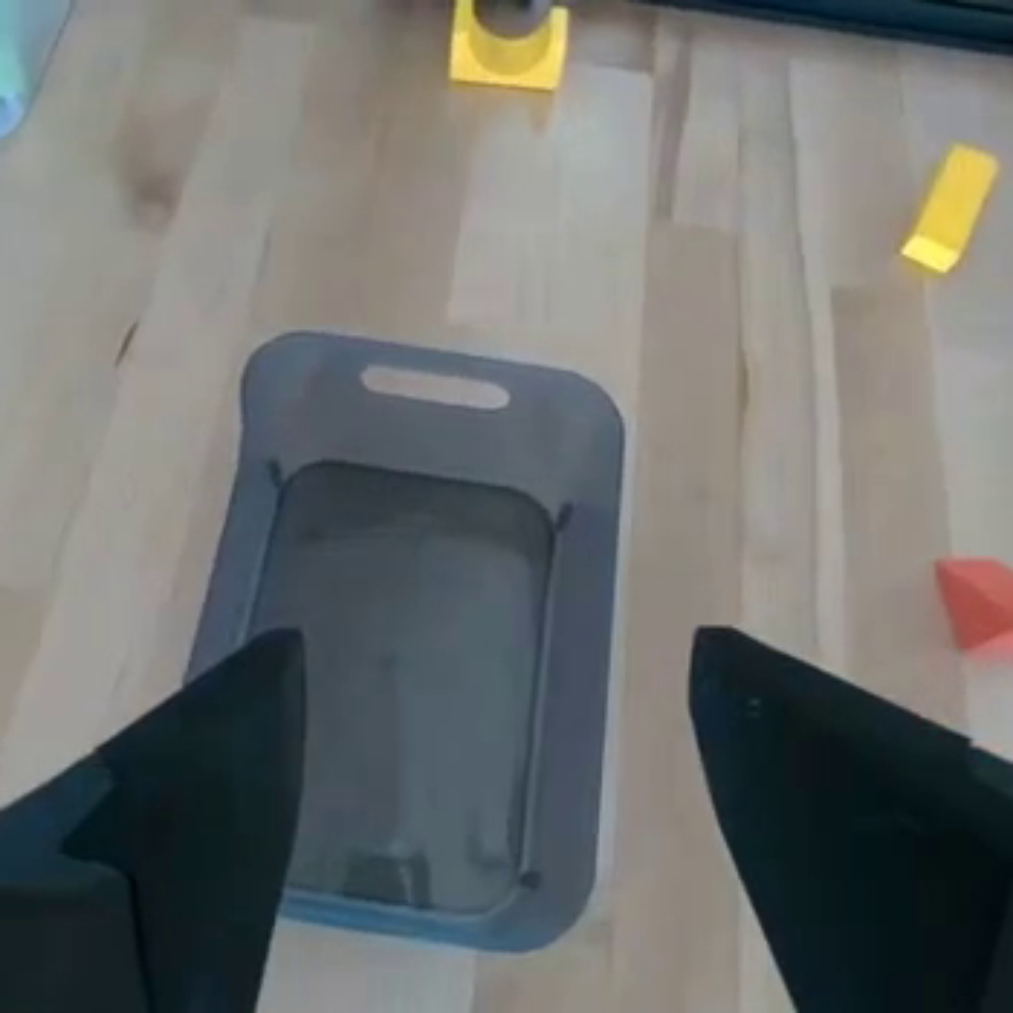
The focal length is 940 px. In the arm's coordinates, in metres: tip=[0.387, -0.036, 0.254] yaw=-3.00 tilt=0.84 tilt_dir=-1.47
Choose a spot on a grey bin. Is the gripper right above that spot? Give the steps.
Grey bin: pixel (415, 667)
Spot straight below the gripper: (411, 899)
Error right in the image: about 0.001 m
Error up in the image: about 0.088 m
Image right, in the arm's axes = (cos(yaw), sin(yaw)) = (cos(-3.00), sin(-3.00)) = (-0.990, -0.141)
Image up, in the arm's axes = (-sin(yaw), cos(yaw)) = (0.141, -0.990)
Move = error right * image right + error up * image up = 0.001 * (-0.990, -0.141) + 0.088 * (0.141, -0.990) = (0.011, -0.087) m
New position = tip + move = (0.387, -0.036) + (0.011, -0.087) = (0.398, -0.123) m
Length of the move = sqrt(0.011^2 + (-0.087)^2) = 0.088 m
Lined up (within 0.02 m)? 0.088 >= 0.02, so no
